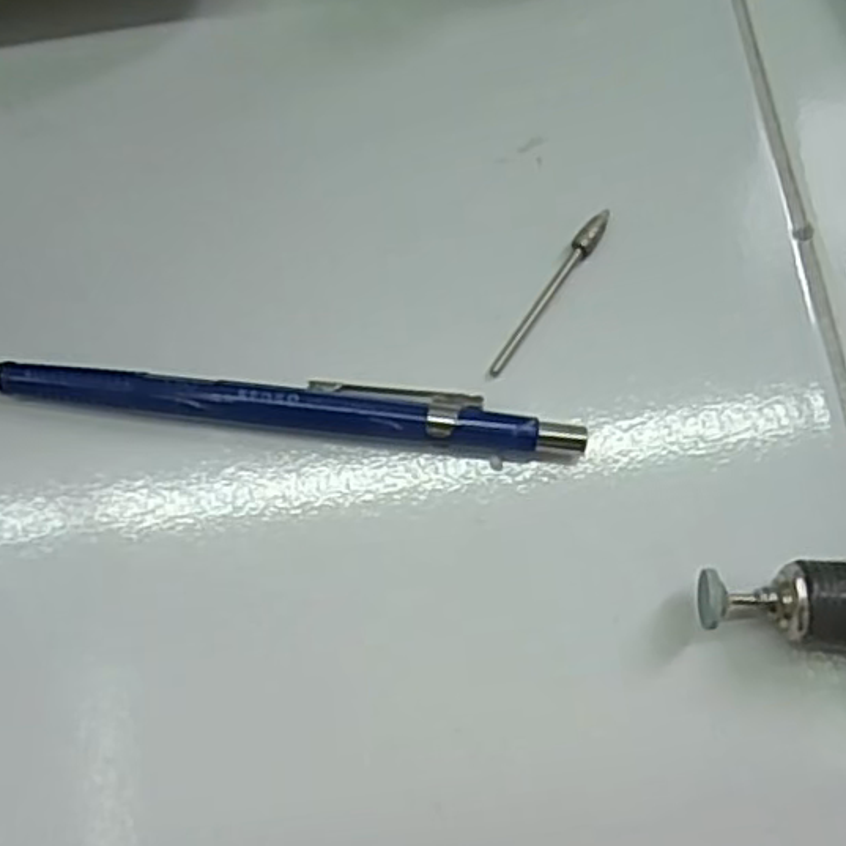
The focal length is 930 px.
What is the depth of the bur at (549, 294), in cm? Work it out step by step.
Endpoints: (608, 209), (490, 378)
Real span ≈ 4.5 cm
Span in pixels = sqrt((608 - 490)^2 + (378 - 209)^2) = 206 px
Distance from the camera = focal length * real span / span in pixels = 930 * 4.5 / 206 = 20.3 cm
